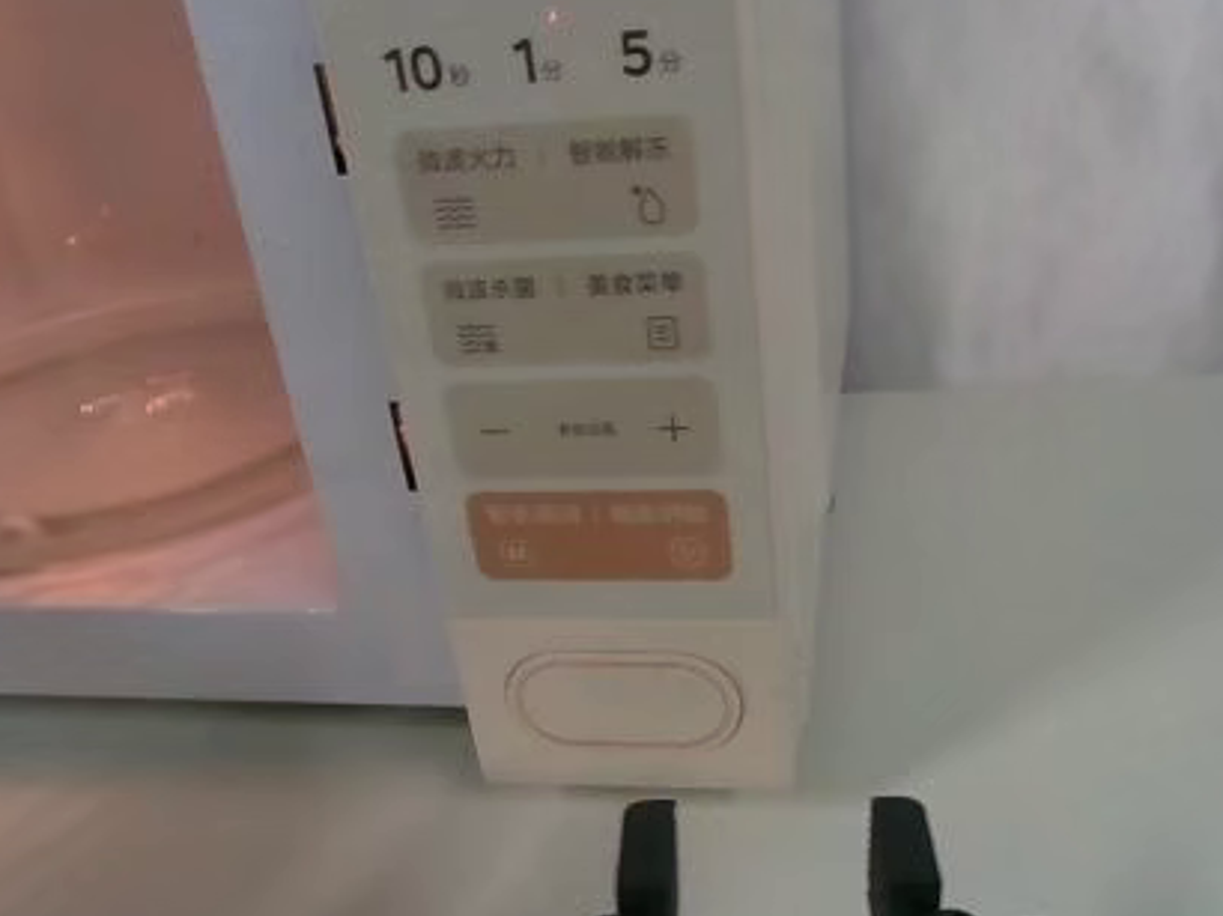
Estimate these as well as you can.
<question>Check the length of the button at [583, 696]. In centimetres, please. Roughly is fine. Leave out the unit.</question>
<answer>6</answer>
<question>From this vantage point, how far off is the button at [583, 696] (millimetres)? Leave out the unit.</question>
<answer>281</answer>
